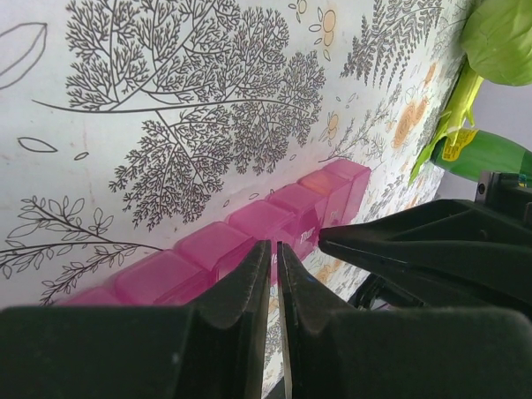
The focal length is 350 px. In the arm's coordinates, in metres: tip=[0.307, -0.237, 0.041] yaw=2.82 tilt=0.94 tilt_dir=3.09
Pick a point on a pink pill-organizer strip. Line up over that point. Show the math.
Pink pill-organizer strip: at (326, 199)
Going straight down, the gripper lands at: (236, 229)
Offset right in the image ≈ 0.054 m
Offset up in the image ≈ -0.007 m, ignoring height (the point only appears above the landing spot because of the viewpoint)
Image right, in the arm's axes = (cos(yaw), sin(yaw)) = (cos(2.82), sin(2.82)) = (-0.949, 0.316)
Image up, in the arm's axes = (-sin(yaw), cos(yaw)) = (-0.316, -0.949)
Move = offset right · image right + offset up · image up = 0.054 · (-0.949, 0.316) + (-0.007) · (-0.316, -0.949) = (-0.049, 0.024) m
Target = tip + move = (0.307, -0.237) + (-0.049, 0.024) = (0.258, -0.213) m
Length of the move = √((-0.049)² + 0.024²) = 0.055 m
Lined up before moving (within 0.02 m)? 0.055 ≥ 0.02, so no
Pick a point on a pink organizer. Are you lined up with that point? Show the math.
Pink organizer: at (295, 199)
Going straight down, the gripper lands at: (236, 229)
Offset right in the image ≈ 0.036 m
Offset up in the image ≈ -0.001 m
Image right, in the arm's axes = (cos(yaw), sin(yaw)) = (cos(2.82), sin(2.82)) = (-0.949, 0.316)
Image up, in the arm's axes = (-sin(yaw), cos(yaw)) = (-0.316, -0.949)
Move = offset right · image right + offset up · image up = 0.036 · (-0.949, 0.316) + (-0.001) · (-0.316, -0.949) = (-0.034, 0.012) m
Target = tip + move = (0.307, -0.237) + (-0.034, 0.012) = (0.273, -0.225) m
Length of the move = √((-0.034)² + 0.012²) = 0.036 m
Lined up (within 0.02 m)? 0.036 ≥ 0.02, so no
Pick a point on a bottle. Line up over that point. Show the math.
Bottle: at (477, 151)
Going straight down, the gripper lands at: (236, 229)
Offset right in the image ≈ 0.403 m
Offset up in the image ≈ -0.115 m, ignoring height (the point only appears above the landing spot because of the viewpoint)
Image right, in the arm's axes = (cos(yaw), sin(yaw)) = (cos(2.82), sin(2.82)) = (-0.949, 0.316)
Image up, in the arm's axes = (-sin(yaw), cos(yaw)) = (-0.316, -0.949)
Move = offset right · image right + offset up · image up = 0.403 · (-0.949, 0.316) + (-0.115) · (-0.316, -0.949) = (-0.346, 0.236) m
Target = tip + move = (0.307, -0.237) + (-0.346, 0.236) = (-0.039, -0.001) m
Length of the move = √((-0.346)² + 0.236²) = 0.419 m
Lined up before moving (within 0.02 m)? 0.419 ≥ 0.02, so no
